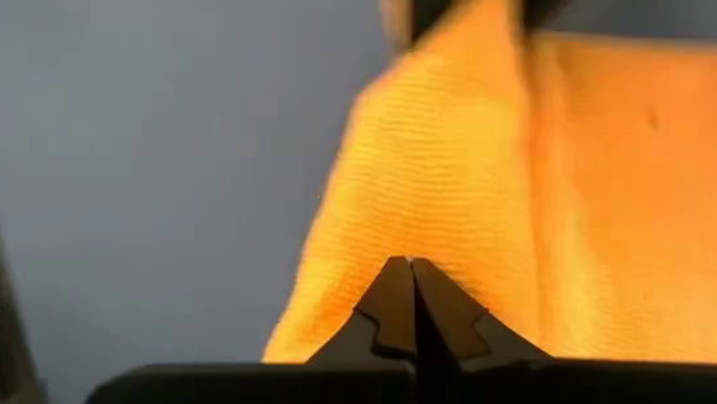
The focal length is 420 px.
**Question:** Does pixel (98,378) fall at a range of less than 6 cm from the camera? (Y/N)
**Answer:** N.

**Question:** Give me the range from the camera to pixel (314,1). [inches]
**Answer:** 8.2 in.

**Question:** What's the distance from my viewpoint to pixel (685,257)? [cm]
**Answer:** 12.6 cm.

